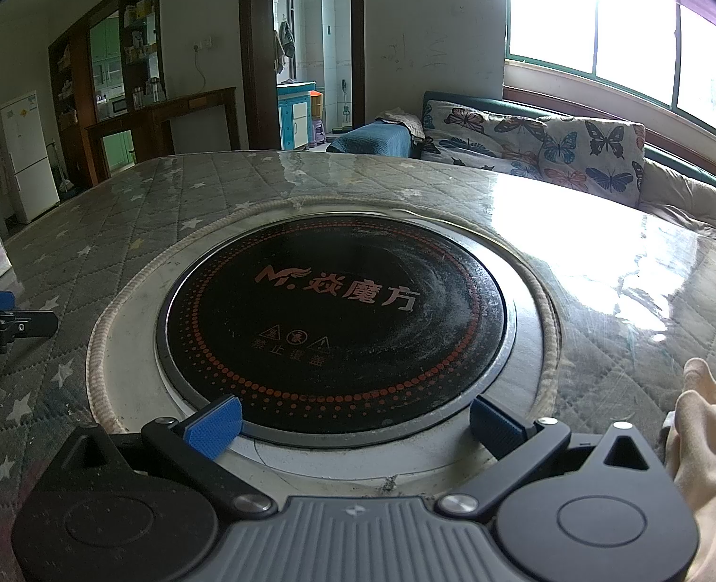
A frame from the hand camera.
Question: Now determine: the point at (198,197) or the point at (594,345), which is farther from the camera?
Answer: Of the pair the point at (198,197) and the point at (594,345), the one farther out is the point at (198,197).

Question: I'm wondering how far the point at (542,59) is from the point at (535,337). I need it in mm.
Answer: The point at (535,337) and the point at (542,59) sit about 2717 mm from each other.

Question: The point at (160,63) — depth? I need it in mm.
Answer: The photo places the point at (160,63) at a depth of 2083 mm.

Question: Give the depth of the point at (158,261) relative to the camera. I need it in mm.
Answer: The camera's distance to the point at (158,261) comes out to 272 mm.

